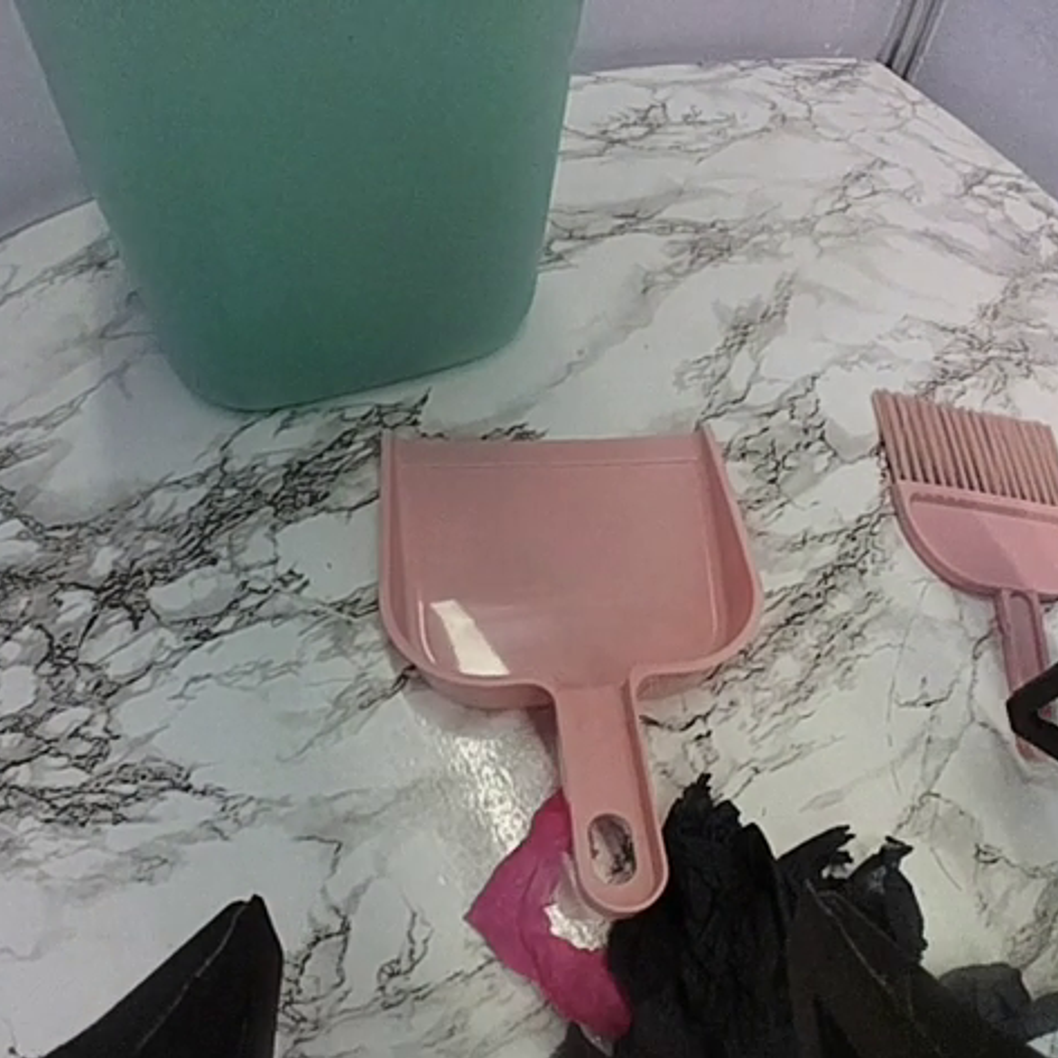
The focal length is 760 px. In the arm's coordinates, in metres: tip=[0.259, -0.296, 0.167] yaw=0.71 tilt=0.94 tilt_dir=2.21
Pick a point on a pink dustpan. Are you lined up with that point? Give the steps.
Pink dustpan: at (574, 577)
Where the gripper would land if lowered vertically: (499, 943)
Offset right in the image ≈ 0.030 m
Offset up in the image ≈ 0.139 m
Image right, in the arm's axes = (cos(yaw), sin(yaw)) = (cos(0.71), sin(0.71)) = (0.758, 0.652)
Image up, in the arm's axes = (-sin(yaw), cos(yaw)) = (-0.652, 0.758)
Move = offset right × image right + offset up × image up = 0.030 × (0.758, 0.652) + 0.139 × (-0.652, 0.758) = (-0.068, 0.125) m
New position = tip + move = (0.259, -0.296) + (-0.068, 0.125) = (0.191, -0.171) m
Length of the move = √((-0.068)² + 0.125²) = 0.142 m
Lined up (within 0.02 m)? 0.142 ≥ 0.02, so no
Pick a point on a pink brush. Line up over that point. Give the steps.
Pink brush: at (985, 503)
Where the gripper would land if lowered vertically: (499, 943)
Offset right in the image ≈ 0.236 m
Offset up in the image ≈ 0.177 m
Image right, in the arm's axes = (cos(yaw), sin(yaw)) = (cos(0.71), sin(0.71)) = (0.758, 0.652)
Image up, in the arm's axes = (-sin(yaw), cos(yaw)) = (-0.652, 0.758)
Move = offset right × image right + offset up × image up = 0.236 × (0.758, 0.652) + 0.177 × (-0.652, 0.758) = (0.063, 0.288) m
New position = tip + move = (0.259, -0.296) + (0.063, 0.288) = (0.322, -0.008) m
Length of the move = √(0.063² + 0.288²) = 0.295 m
Already lined up (within 0.02 m)? 0.295 ≥ 0.02, so no
